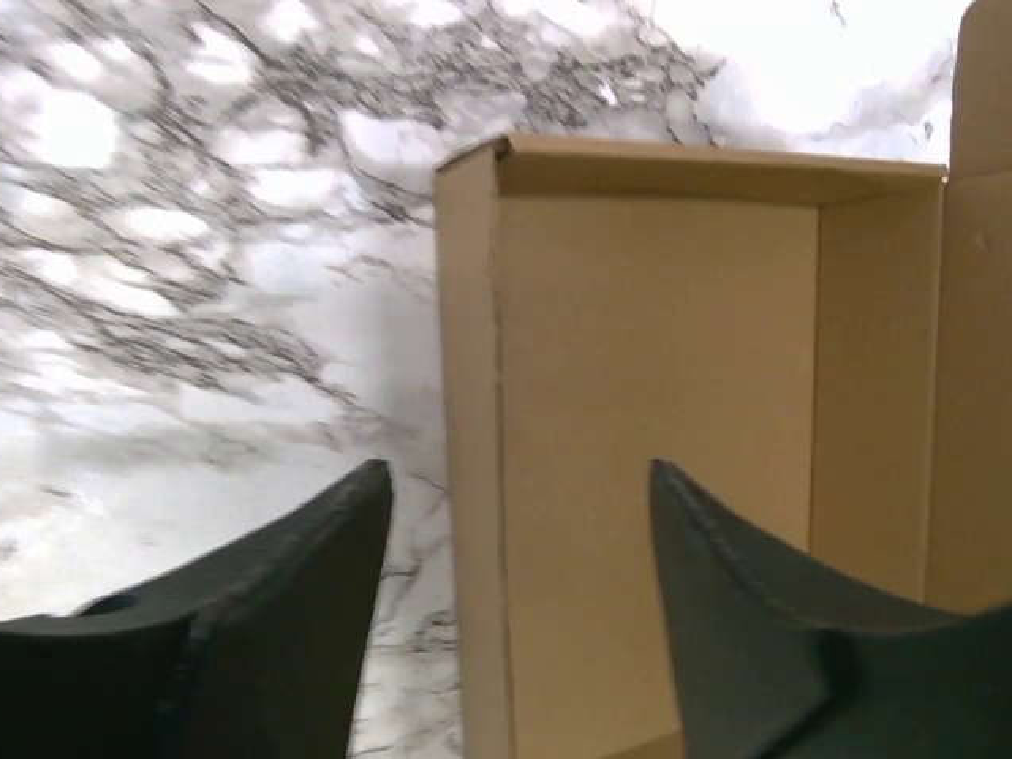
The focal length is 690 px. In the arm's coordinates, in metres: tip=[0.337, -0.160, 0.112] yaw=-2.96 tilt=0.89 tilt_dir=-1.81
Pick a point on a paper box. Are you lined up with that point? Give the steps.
Paper box: at (902, 347)
Where the gripper would land if lowered straight down: (400, 420)
Gap right in the image ~ 0.193 m
Gap up in the image ~ 0.025 m
Image right, in the arm's axes = (cos(yaw), sin(yaw)) = (cos(-2.96), sin(-2.96)) = (-0.984, -0.181)
Image up, in the arm's axes = (-sin(yaw), cos(yaw)) = (0.181, -0.984)
Move = gap right * image right + gap up * image up = 0.193 * (-0.984, -0.181) + 0.025 * (0.181, -0.984) = (-0.185, -0.060) m
Target = tip + move = (0.337, -0.160) + (-0.185, -0.060) = (0.152, -0.220) m
Length of the move = sqrt((-0.185)**2 + (-0.060)**2) = 0.194 m
Lined up (within 0.02 m)? 0.194 >= 0.02, so no
